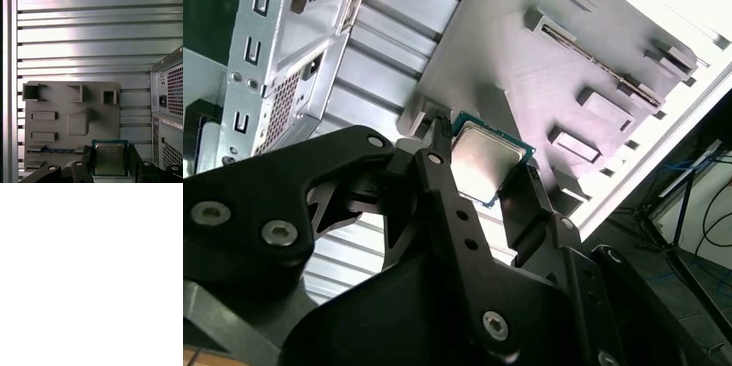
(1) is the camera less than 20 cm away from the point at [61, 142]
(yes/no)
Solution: no
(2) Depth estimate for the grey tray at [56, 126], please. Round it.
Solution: 35 cm
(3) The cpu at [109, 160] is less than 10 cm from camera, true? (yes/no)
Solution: no
